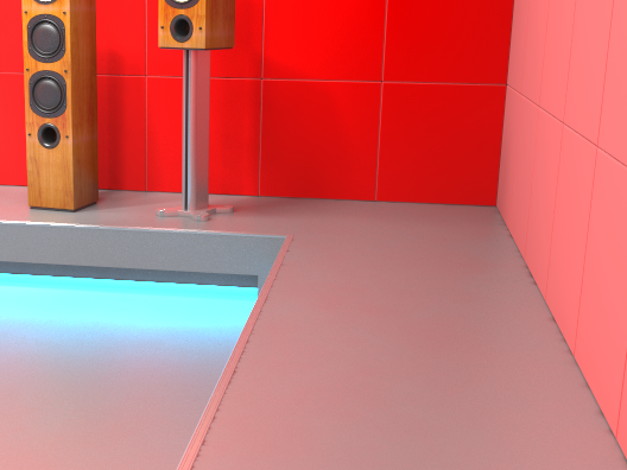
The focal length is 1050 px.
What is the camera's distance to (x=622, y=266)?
213 centimetres

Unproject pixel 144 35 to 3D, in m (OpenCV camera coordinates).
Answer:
(-0.72, -0.85, 4.47)

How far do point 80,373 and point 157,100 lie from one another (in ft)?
5.90

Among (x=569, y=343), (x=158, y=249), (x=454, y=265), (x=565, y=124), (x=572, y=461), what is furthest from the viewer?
(x=158, y=249)

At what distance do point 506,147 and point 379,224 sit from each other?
631mm

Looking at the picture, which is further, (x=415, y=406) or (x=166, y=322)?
(x=166, y=322)

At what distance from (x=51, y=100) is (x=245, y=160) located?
0.92 meters

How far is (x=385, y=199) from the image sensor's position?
179 inches

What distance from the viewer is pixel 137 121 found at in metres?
4.55

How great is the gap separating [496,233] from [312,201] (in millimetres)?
870

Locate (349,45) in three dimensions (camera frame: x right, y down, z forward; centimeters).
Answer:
(14, -78, 442)

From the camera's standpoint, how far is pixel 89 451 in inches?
97.8

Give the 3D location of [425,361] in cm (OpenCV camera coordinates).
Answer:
(26, 30, 249)

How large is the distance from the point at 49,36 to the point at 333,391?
89.4 inches

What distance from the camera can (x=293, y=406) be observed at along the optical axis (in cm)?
217

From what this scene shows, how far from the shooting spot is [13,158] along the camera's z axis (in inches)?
182

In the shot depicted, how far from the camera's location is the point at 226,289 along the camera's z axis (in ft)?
13.2

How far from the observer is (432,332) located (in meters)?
2.72

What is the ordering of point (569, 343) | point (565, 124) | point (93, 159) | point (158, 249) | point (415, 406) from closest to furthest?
point (415, 406) → point (569, 343) → point (565, 124) → point (158, 249) → point (93, 159)

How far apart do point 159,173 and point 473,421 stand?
2.73m

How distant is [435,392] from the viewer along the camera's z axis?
2.29m

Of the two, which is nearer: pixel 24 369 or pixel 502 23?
pixel 24 369

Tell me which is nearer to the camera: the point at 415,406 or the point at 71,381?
the point at 415,406
